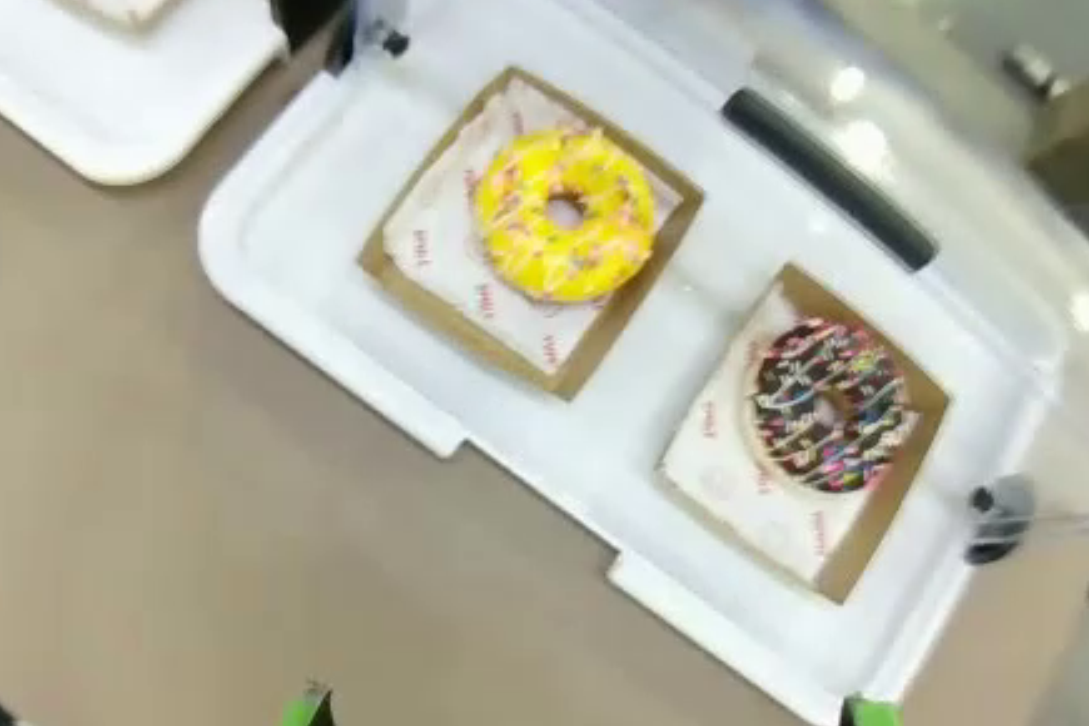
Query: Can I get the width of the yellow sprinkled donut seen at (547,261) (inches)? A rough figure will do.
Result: 4 in
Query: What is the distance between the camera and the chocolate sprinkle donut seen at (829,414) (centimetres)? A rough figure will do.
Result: 47 cm
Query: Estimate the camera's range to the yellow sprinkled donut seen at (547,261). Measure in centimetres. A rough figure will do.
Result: 44 cm
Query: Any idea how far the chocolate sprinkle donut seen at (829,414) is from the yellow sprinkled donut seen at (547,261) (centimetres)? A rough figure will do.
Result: 17 cm
